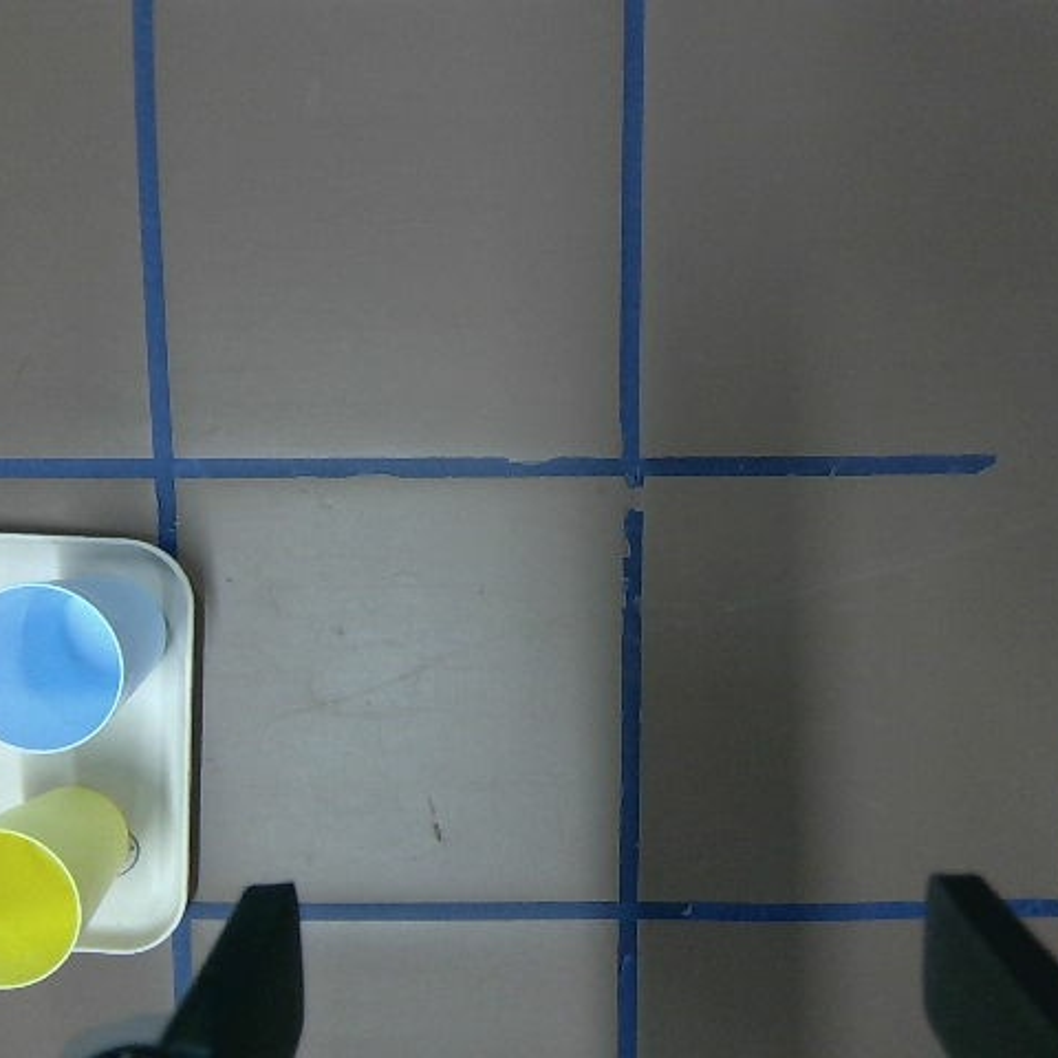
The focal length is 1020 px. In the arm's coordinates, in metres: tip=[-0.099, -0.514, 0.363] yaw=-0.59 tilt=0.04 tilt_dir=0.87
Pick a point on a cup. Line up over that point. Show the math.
Cup: at (49, 655)
Going straight down, the gripper lands at: (555, 592)
Gap right in the picture ~ -0.250 m
Gap up in the picture ~ -0.023 m
Picture right, in the arm's axes = (cos(yaw), sin(yaw)) = (cos(-0.59), sin(-0.59)) = (0.831, -0.556)
Picture up, in the arm's axes = (-sin(yaw), cos(yaw)) = (0.556, 0.831)
Move = gap right * picture right + gap up * picture up = -0.250 * (0.831, -0.556) + (-0.023) * (0.556, 0.831) = (-0.221, 0.120) m
New position = tip + move = (-0.099, -0.514) + (-0.221, 0.120) = (-0.320, -0.394) m
Length of the move = sqrt((-0.221)**2 + 0.120**2) = 0.251 m
Lined up already (within 0.02 m)? 0.251 >= 0.02, so no
